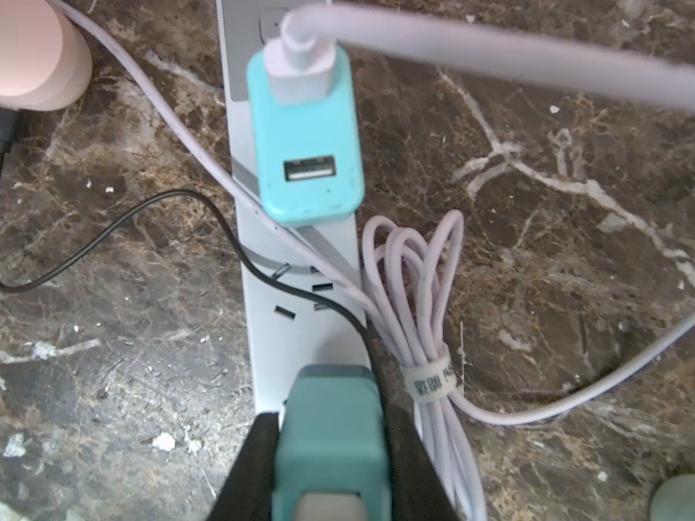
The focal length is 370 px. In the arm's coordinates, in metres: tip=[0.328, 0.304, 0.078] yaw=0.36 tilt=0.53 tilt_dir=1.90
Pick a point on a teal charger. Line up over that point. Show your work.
Teal charger: at (330, 463)
Where the gripper would land: (334, 431)
Error right in the picture ≈ -0.001 m
Error up in the picture ≈ 0.003 m
Picture right, in the arm's axes = (cos(yaw), sin(yaw)) = (cos(0.36), sin(0.36)) = (0.936, 0.352)
Picture up, in the arm's axes = (-sin(yaw), cos(yaw)) = (-0.352, 0.936)
Move = error right × picture right + error up × picture up = -0.001 × (0.936, 0.352) + 0.003 × (-0.352, 0.936) = (-0.002, 0.002) m
Goal = tip + move = (0.328, 0.304) + (-0.002, 0.002) = (0.326, 0.306) m
Distance to move = √((-0.002)² + 0.002²) = 0.003 m
Lined up already (within 0.02 m)? 0.003 < 0.02, so yes
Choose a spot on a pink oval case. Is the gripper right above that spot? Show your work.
Pink oval case: at (3, 51)
Where the gripper would land: (334, 431)
Error right in the picture ≈ -0.123 m
Error up in the picture ≈ 0.113 m
Picture right, in the arm's axes = (cos(yaw), sin(yaw)) = (cos(0.36), sin(0.36)) = (0.936, 0.352)
Picture up, in the arm's axes = (-sin(yaw), cos(yaw)) = (-0.352, 0.936)
Move = error right × picture right + error up × picture up = -0.123 × (0.936, 0.352) + 0.113 × (-0.352, 0.936) = (-0.155, 0.062) m
Goal = tip + move = (0.328, 0.304) + (-0.155, 0.062) = (0.173, 0.366) m
Distance to move = √((-0.155)² + 0.062²) = 0.167 m
Lined up (within 0.02 m)? 0.167 ≥ 0.02, so no
